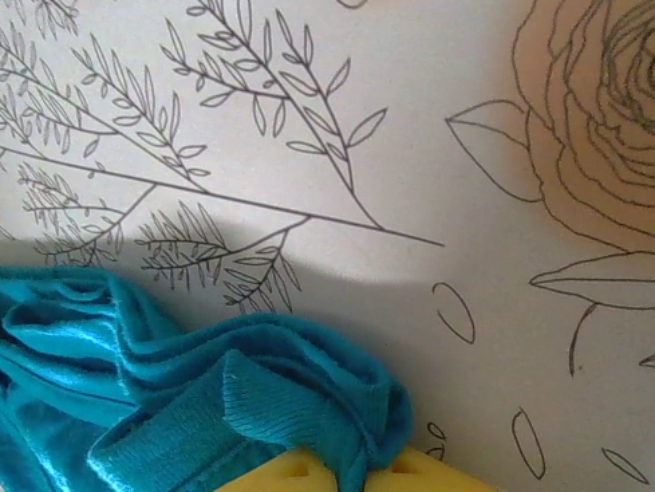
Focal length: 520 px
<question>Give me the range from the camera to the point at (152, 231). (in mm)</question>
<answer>about 118 mm</answer>
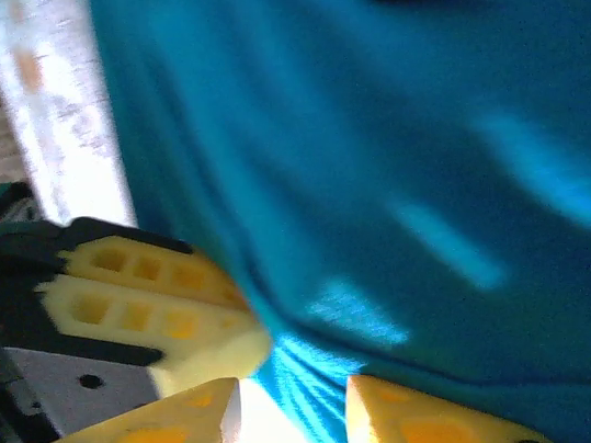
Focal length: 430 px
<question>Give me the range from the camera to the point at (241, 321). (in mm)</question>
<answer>about 124 mm</answer>
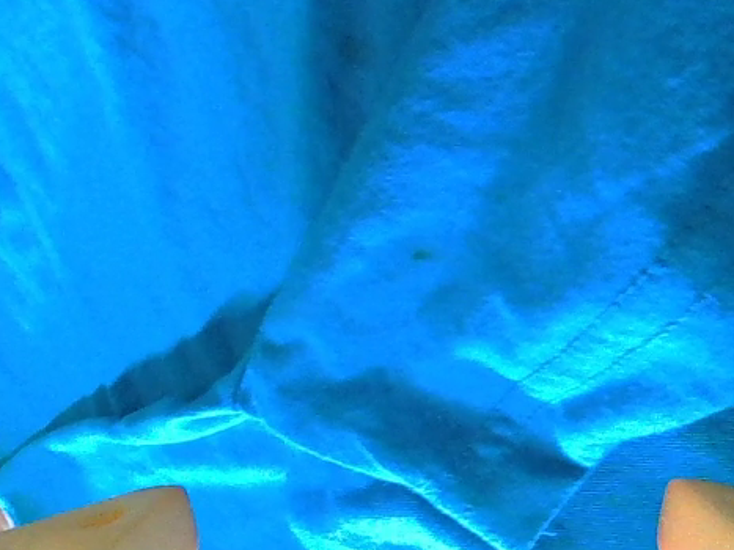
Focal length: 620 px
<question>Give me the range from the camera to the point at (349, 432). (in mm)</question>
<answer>about 143 mm</answer>
